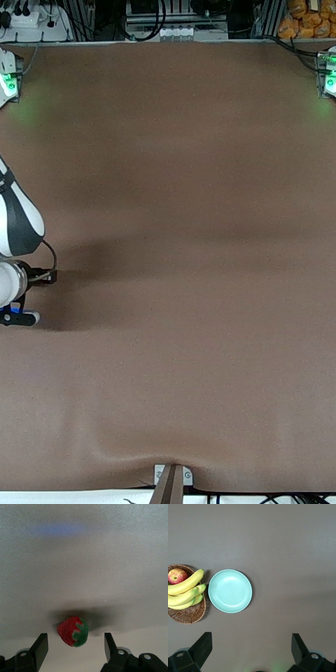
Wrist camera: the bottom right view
Can I get the width of the round mint-green plate @ (230, 591)? I need it in cm. No need to be exact. Answer: About 20 cm across.
